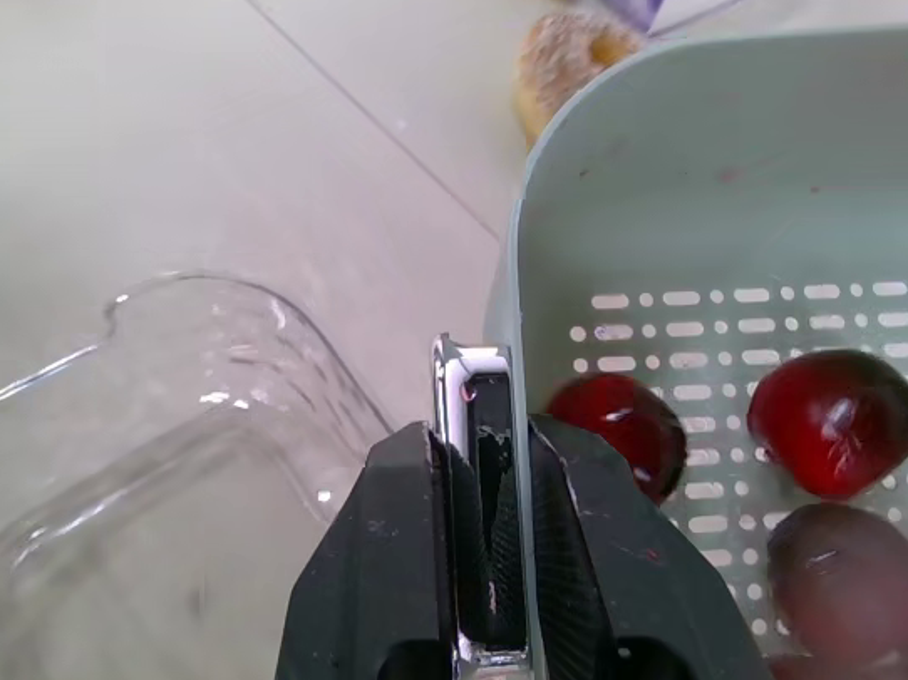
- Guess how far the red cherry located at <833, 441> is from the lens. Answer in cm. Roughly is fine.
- 13 cm
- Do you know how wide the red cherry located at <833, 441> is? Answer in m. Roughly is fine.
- 0.03 m
